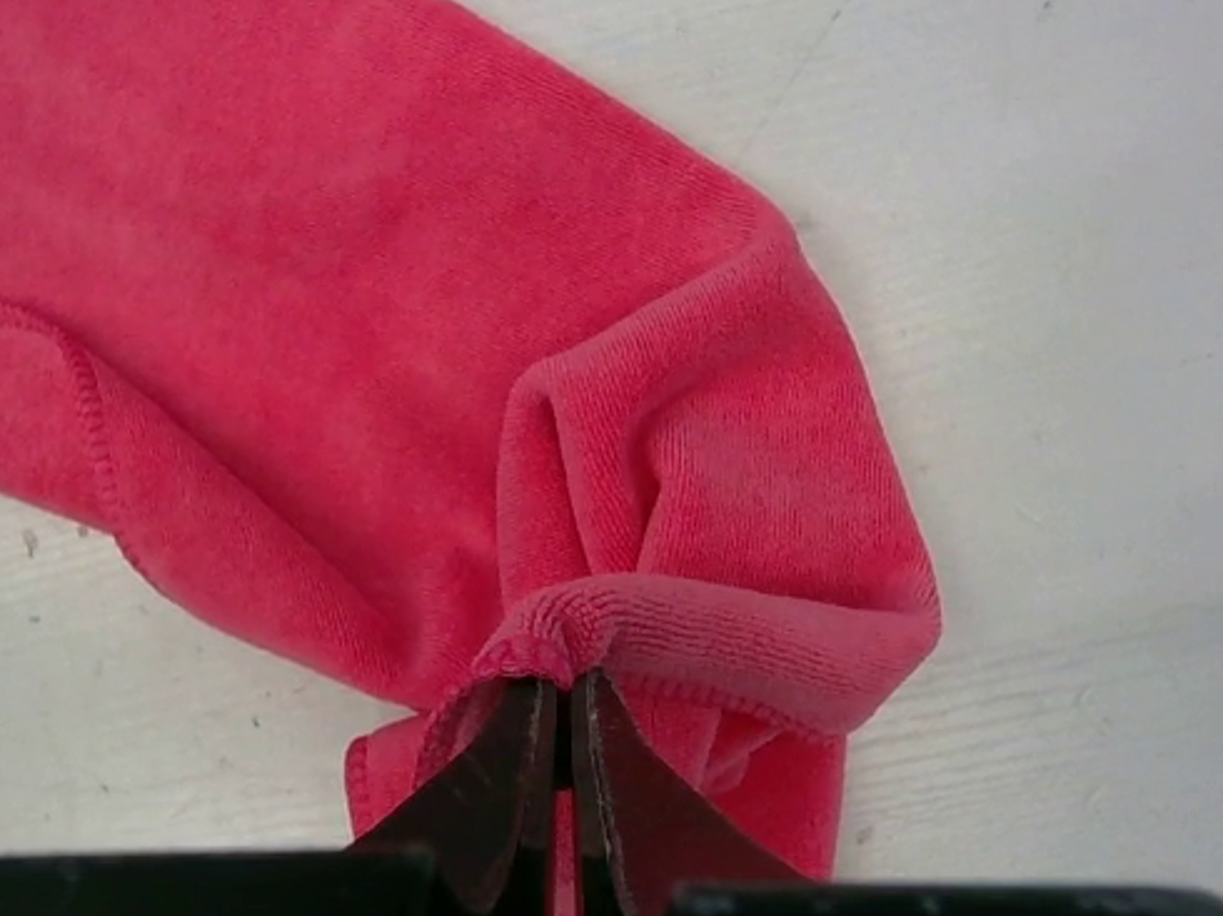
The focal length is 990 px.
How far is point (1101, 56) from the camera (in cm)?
22.8
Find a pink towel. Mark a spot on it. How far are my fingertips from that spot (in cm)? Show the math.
Where the fingertips would meet: pixel (564, 690), depth ≈ 14.9 cm
Pink towel: pixel (240, 263), depth ≈ 24.5 cm
Ahead = object depth - fingertip depth = 24.5 - 14.9 = 9.6 cm
Right of the fingertips ≈ -8.2 cm
Down from the fingertips ≈ -9.5 cm
Distance = sqrt(ahead^2 + right^2 + down^2) = sqrt(9.6^2 + (-8.2)^2 + (-9.5)^2) = 15.8 cm
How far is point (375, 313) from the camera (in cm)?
24.3
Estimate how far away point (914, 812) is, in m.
0.240
